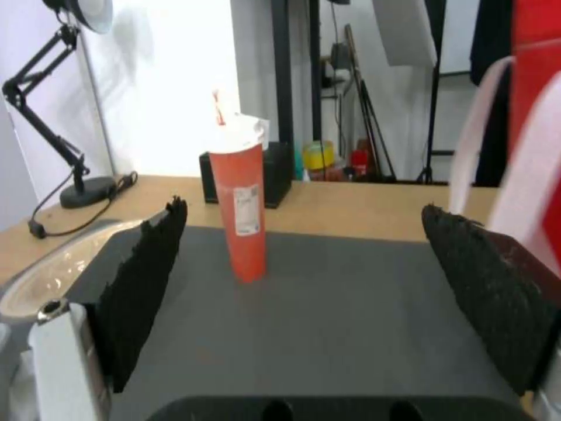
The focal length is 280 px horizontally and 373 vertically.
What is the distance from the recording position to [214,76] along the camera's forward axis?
804 millimetres

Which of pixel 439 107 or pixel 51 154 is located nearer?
pixel 51 154

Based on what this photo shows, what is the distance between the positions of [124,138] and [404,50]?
5.114 feet

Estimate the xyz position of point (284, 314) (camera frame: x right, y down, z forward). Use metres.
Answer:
(0.004, 0.110, 0.402)

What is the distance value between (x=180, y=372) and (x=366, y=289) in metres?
0.27

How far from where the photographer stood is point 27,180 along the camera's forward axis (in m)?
1.12

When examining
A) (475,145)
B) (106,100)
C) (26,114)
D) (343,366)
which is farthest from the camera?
(106,100)

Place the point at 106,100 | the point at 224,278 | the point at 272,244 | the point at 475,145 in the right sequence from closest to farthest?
the point at 475,145
the point at 224,278
the point at 272,244
the point at 106,100

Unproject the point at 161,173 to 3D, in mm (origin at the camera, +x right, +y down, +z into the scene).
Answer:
(-406, -95, 959)

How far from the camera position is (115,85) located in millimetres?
921

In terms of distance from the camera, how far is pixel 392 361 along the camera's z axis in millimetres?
329

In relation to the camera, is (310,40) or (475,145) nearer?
(475,145)

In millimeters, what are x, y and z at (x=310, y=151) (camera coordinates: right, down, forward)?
(103, -161, 1025)

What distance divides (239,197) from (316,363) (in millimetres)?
193

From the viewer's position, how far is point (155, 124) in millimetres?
913

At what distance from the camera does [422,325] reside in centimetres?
36.4

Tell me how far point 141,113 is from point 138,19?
20.9 cm

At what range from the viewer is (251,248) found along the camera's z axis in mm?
441

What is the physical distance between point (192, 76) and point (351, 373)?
2.443 feet

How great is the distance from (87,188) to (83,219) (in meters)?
0.14

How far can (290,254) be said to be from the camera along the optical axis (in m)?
0.51

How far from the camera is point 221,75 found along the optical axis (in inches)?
31.38

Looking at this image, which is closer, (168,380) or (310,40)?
(168,380)
